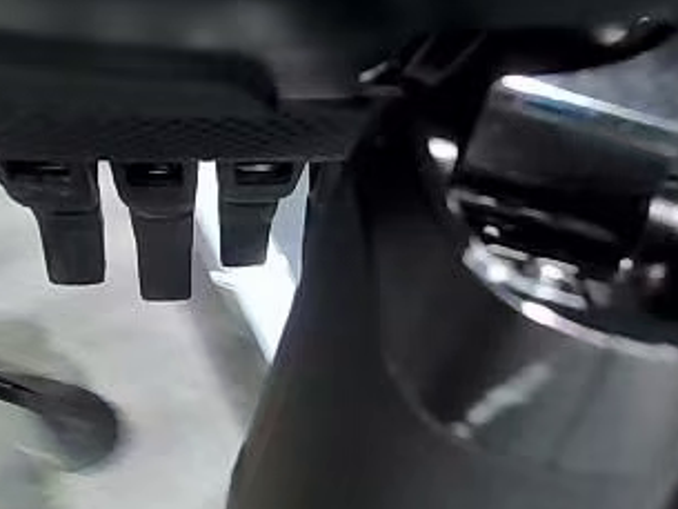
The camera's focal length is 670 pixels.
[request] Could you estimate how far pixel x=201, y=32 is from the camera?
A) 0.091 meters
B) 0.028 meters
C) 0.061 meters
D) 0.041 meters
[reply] C
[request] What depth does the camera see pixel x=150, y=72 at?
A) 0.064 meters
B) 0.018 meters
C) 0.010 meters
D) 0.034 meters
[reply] A
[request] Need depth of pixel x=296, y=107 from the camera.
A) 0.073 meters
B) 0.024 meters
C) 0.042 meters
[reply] A
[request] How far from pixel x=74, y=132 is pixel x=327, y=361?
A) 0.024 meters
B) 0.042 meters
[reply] B
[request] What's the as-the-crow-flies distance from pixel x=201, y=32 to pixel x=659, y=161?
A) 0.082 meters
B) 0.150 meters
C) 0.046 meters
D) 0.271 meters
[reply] C
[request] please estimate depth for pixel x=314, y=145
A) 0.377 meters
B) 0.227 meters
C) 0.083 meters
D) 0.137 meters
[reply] C
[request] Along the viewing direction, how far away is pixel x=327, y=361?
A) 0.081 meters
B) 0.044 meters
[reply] A
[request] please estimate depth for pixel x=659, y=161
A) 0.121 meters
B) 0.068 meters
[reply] B
